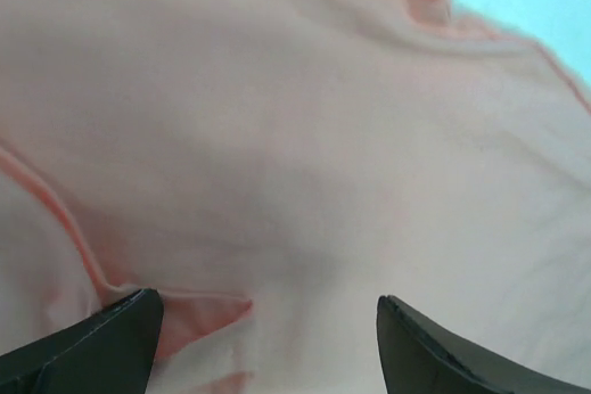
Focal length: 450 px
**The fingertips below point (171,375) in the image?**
No.

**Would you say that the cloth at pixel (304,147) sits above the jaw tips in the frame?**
Yes.

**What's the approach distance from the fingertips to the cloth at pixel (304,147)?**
I'd say 4.6 centimetres.

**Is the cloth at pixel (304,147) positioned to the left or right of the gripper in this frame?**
Right, as far as I can tell.

